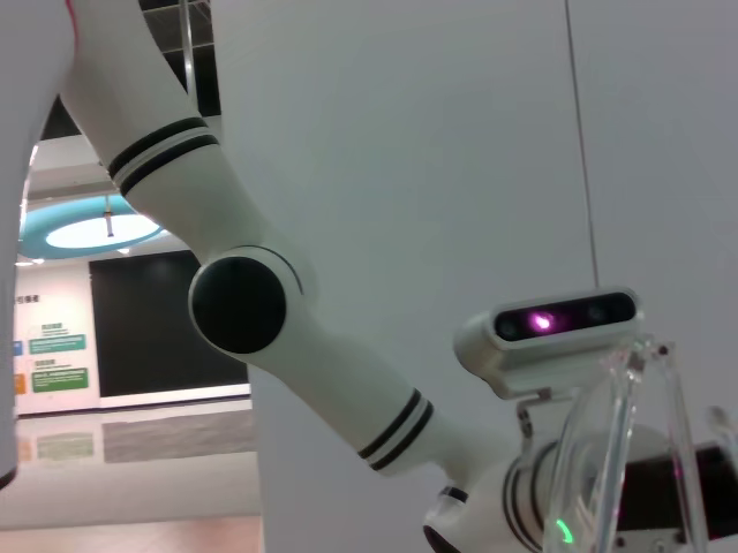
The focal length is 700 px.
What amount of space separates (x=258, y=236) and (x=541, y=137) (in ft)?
1.255

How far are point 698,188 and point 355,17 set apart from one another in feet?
1.276

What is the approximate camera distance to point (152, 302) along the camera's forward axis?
5668 mm

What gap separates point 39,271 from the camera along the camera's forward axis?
578.4 cm

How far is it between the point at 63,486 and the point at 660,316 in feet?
15.762

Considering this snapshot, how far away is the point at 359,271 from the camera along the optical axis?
75.1 cm

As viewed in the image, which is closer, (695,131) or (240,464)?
(695,131)

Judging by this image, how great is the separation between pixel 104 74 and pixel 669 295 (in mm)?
552

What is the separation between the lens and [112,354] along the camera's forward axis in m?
5.749

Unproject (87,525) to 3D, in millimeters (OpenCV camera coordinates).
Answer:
(-1581, 1355, 3850)

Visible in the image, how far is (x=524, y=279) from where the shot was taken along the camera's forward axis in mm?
722

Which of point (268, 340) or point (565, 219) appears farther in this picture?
point (565, 219)

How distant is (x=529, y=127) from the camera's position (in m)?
0.714

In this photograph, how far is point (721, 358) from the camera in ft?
2.275

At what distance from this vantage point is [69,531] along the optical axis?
3.783 meters

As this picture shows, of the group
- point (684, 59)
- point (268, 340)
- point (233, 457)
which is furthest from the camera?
point (233, 457)

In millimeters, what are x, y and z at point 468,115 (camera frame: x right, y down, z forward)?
(95, -168, 724)

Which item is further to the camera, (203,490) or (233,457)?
(233,457)

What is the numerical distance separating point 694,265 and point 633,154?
0.409 ft

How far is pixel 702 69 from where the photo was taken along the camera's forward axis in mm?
685

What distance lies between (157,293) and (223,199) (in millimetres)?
5492

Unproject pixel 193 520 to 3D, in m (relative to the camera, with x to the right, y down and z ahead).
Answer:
(-0.992, 1.310, 3.804)

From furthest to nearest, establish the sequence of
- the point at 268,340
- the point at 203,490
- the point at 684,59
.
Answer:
the point at 203,490, the point at 684,59, the point at 268,340
